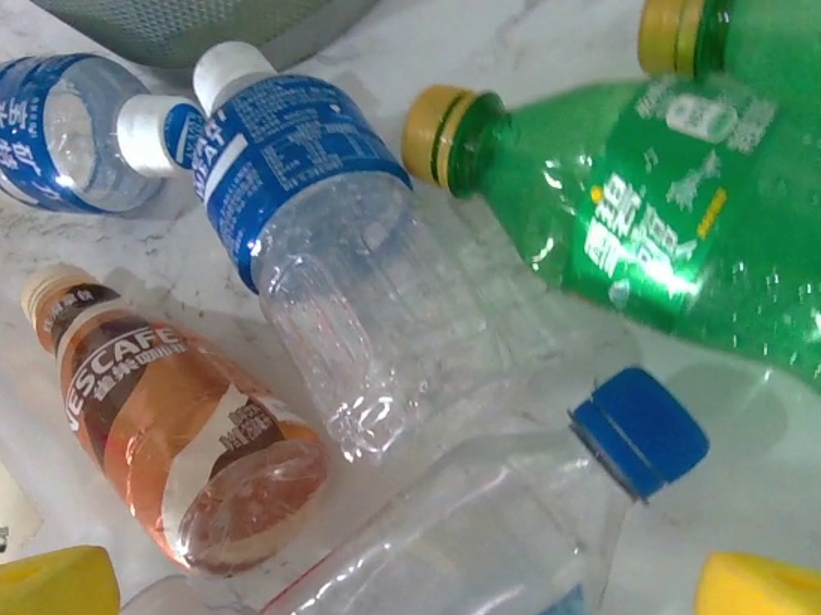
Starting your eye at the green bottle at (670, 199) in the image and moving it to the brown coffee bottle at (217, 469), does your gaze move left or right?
Left
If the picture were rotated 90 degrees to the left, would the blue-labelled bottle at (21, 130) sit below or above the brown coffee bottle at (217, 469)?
Below
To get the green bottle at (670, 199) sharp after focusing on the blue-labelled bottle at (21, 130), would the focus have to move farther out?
No
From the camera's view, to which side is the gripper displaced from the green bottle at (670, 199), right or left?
Left
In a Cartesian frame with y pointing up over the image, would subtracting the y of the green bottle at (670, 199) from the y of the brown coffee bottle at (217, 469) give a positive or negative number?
Negative
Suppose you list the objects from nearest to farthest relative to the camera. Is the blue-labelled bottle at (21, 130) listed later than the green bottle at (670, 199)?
Yes
